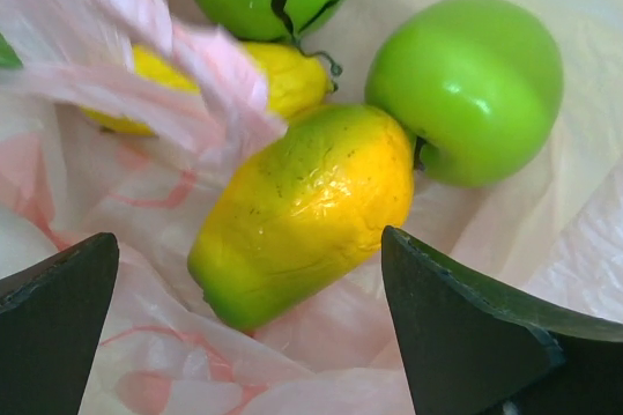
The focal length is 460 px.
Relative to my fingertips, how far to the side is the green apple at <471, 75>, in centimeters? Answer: For the green apple at <471, 75>: 8.5 centimeters right.
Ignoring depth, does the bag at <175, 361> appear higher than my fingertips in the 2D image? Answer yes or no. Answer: No.
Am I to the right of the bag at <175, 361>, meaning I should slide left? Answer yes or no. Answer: yes
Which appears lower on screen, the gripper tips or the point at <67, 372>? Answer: The point at <67, 372> is lower in the 2D image.
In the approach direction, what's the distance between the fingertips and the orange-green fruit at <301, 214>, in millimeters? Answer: That'd be 19 millimeters.
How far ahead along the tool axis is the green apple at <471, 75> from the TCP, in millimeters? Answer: Looks like 62 millimeters.
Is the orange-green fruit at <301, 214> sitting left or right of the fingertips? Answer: From what I can see, right.
